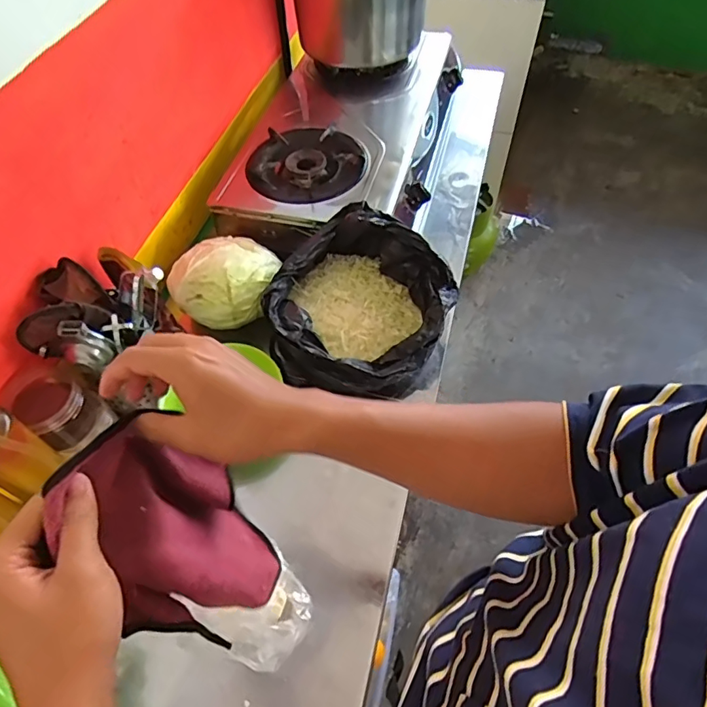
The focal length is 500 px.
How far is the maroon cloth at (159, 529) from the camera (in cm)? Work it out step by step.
Opposite edges: (67, 462), (230, 648)
Physical size ≈ 20.9 cm
Size in pixels = √((230 − 67)² + (648 − 462)²) = 247 px
Depth = focal length × physical size / size in pixels = 500 × 20.9 / 247 = 42.3 cm
